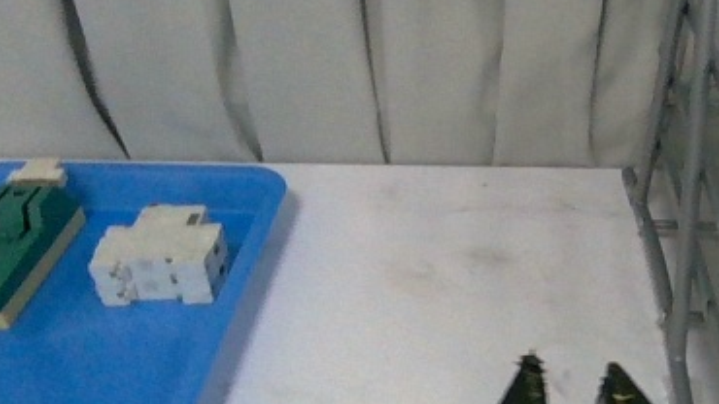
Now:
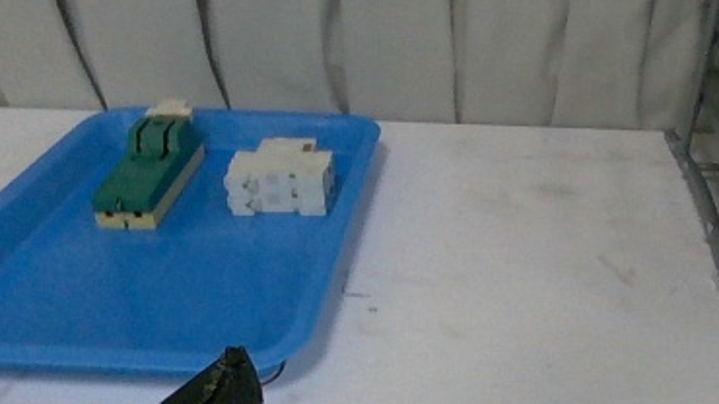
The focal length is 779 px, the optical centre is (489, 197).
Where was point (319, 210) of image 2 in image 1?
[205, 297]
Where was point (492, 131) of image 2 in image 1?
[424, 174]
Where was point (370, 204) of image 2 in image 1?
[268, 284]
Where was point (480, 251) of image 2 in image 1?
[391, 348]
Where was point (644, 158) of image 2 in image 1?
[596, 207]
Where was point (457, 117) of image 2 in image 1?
[385, 157]
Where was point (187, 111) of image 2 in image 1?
[58, 173]
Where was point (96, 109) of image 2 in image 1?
out of view
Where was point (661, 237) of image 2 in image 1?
[607, 322]
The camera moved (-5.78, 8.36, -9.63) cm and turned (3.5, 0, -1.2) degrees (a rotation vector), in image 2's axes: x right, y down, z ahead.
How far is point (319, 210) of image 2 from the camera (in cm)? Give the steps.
Match in image 1: (205, 297)
Lens distortion: small
Without the rotation = (205, 297) rotated by (-3.5, 0, 1.2) degrees = (200, 340)
Parallax in y = 340 - 210 = 130 px
Pixels from centre = 340 - 197 = 143 px
Depth = (focal length * move down - pixels from centre * move ahead) / parallax = (779 * 8.36 - 143 * (-9.63)) / 130 = (6512.44 - (-1377.09)) / 130 = 7889.53 / 130 = 60.7 cm
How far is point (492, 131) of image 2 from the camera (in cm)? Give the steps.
Match in image 1: (424, 174)
Lens distortion: small
Without the rotation = (424, 174) rotated by (-3.5, 0, 1.2) degrees = (424, 220)
Parallax in y = 220 - 131 = 89 px
Pixels from centre = 220 - 197 = 23 px
Depth = (focal length * move down - pixels from centre * move ahead) / parallax = (779 * 8.36 - 23 * (-9.63)) / 89 = (6512.44 - (-221.49)) / 89 = 6733.93 / 89 = 75.7 cm
